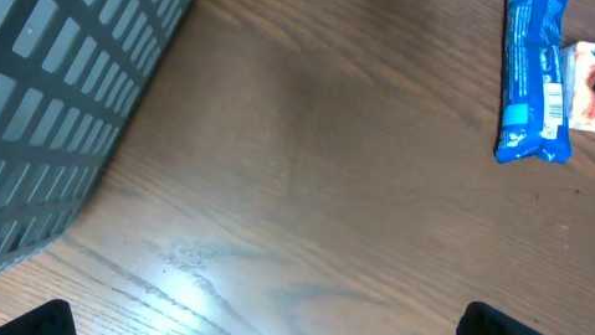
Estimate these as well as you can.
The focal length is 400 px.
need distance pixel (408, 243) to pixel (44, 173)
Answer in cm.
It's about 30.3 cm.
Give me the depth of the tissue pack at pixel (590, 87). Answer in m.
0.375 m from the camera.
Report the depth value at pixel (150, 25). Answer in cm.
Around 28.8 cm.
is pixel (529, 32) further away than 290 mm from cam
Yes
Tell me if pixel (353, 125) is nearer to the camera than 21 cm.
No
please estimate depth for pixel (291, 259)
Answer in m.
About 0.370 m.
